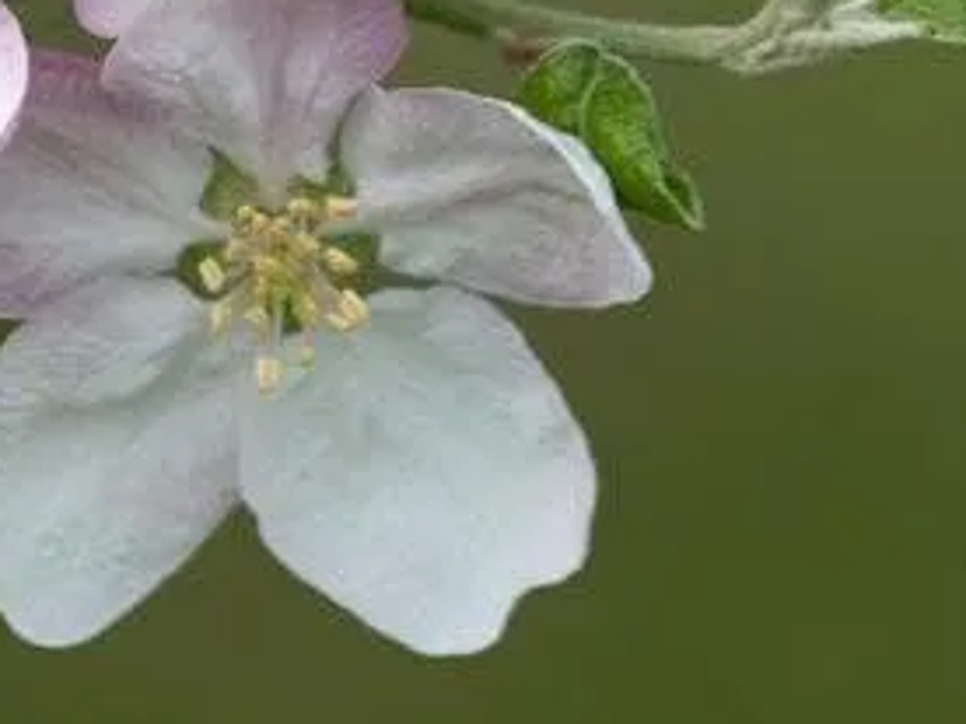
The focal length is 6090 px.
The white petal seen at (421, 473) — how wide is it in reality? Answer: Approximately 0.017 metres.
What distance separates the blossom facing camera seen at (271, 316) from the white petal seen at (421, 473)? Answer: 0.011 metres
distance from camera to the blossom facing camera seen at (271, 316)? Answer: Roughly 0.317 metres.
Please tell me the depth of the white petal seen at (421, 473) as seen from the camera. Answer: Around 0.314 metres.
